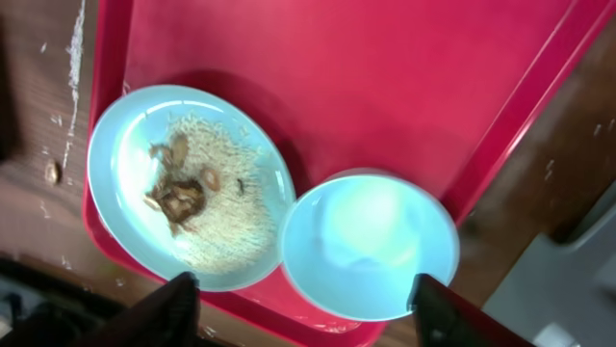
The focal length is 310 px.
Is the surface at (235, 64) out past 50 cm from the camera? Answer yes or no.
no
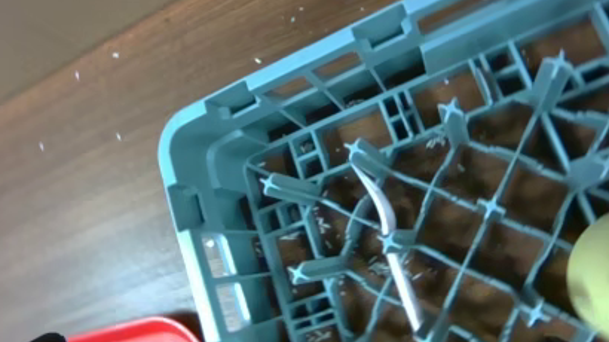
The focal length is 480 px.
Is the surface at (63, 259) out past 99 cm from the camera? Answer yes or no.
no
